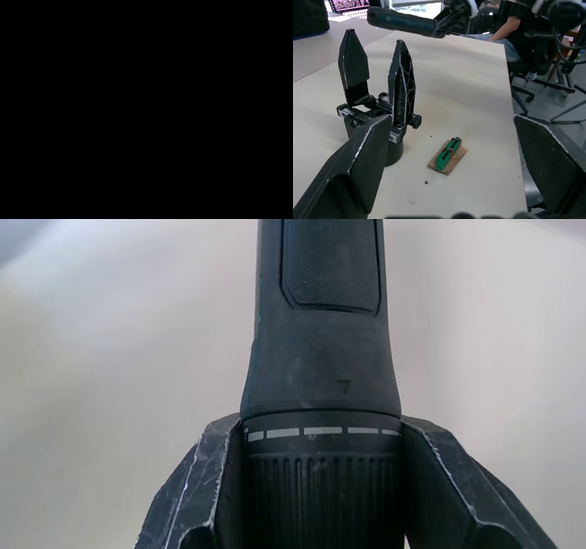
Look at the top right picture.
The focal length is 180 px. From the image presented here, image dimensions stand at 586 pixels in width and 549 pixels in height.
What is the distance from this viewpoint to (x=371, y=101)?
7.69 inches

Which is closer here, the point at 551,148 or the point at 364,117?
the point at 551,148

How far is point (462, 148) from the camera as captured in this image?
234 millimetres

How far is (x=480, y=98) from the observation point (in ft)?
1.11

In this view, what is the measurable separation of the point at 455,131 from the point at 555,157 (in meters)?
0.20

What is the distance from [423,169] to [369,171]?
0.471 ft

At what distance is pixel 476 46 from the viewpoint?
23.50 inches

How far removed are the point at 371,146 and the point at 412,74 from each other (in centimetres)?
9.9

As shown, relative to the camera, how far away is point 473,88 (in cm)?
36.8

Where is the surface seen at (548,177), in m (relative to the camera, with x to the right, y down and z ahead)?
(0.044, 0.029, 0.072)

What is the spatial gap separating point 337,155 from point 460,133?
0.21 metres

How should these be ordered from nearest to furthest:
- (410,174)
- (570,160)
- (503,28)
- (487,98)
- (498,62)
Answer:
(570,160) → (410,174) → (487,98) → (498,62) → (503,28)

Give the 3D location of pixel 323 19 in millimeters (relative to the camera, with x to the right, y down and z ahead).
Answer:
(-320, -244, 497)

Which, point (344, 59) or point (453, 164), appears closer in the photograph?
point (344, 59)

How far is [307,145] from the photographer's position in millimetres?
209

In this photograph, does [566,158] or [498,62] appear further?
[498,62]

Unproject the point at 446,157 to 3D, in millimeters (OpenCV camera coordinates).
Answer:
(8, 57, 204)

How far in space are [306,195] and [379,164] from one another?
0.03 metres

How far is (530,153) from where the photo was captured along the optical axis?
0.09 m

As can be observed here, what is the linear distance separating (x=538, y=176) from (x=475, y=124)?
0.20m

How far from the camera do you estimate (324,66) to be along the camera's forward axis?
36.3 cm

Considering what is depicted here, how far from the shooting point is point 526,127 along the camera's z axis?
89mm

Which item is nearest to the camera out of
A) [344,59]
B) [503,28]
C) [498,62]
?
[344,59]
